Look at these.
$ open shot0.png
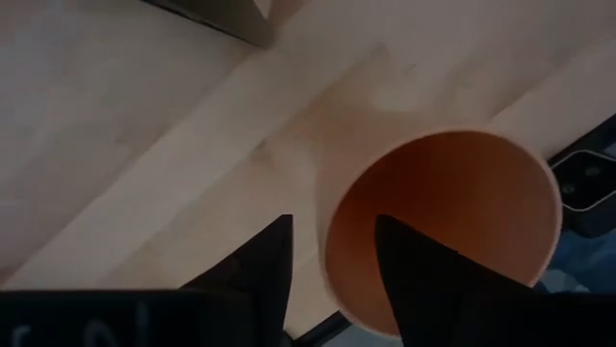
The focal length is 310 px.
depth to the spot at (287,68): 21.1 cm
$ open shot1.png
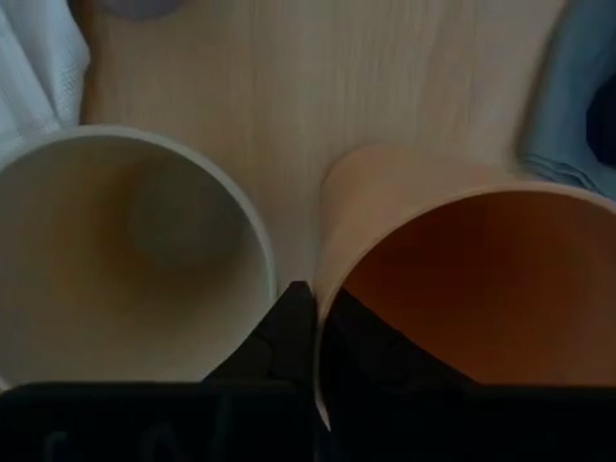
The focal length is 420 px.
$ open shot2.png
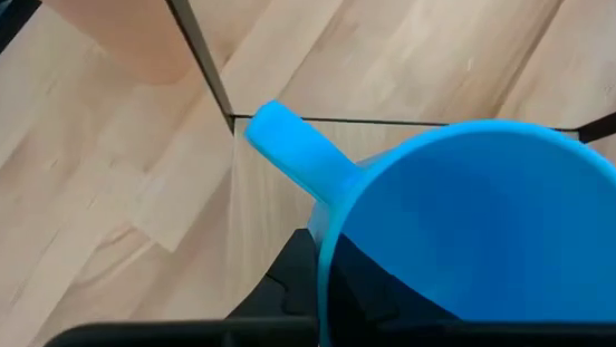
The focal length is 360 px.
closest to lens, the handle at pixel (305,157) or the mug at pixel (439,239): the handle
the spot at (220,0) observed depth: 27.2 cm
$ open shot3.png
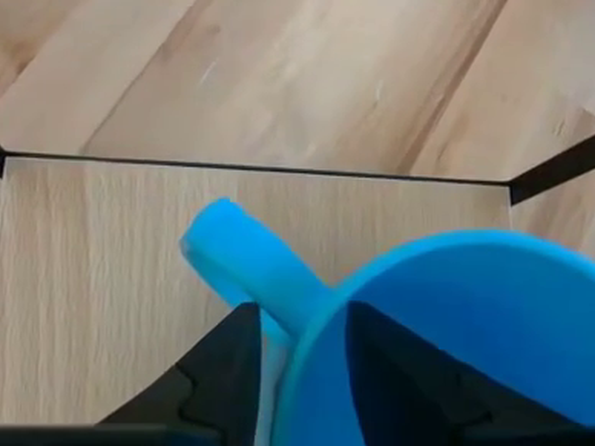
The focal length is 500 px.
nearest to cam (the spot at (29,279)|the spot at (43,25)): the spot at (29,279)
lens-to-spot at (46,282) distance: 17.0 cm
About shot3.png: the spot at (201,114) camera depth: 23.9 cm
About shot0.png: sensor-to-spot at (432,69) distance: 21.9 cm
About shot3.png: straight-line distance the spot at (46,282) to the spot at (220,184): 7.2 cm
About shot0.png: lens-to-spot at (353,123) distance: 22.8 cm
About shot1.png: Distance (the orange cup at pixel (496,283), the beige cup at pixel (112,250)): 15.5 cm
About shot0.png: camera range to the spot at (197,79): 20.8 cm
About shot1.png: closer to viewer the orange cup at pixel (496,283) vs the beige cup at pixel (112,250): the orange cup
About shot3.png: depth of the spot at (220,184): 18.9 cm
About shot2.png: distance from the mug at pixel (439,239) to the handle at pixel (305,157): 6.9 cm
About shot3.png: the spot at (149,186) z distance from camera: 18.4 cm
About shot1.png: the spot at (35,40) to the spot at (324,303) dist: 16.1 cm
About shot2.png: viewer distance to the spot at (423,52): 26.9 cm
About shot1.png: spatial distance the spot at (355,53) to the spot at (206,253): 12.1 cm
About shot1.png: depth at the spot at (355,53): 19.5 cm
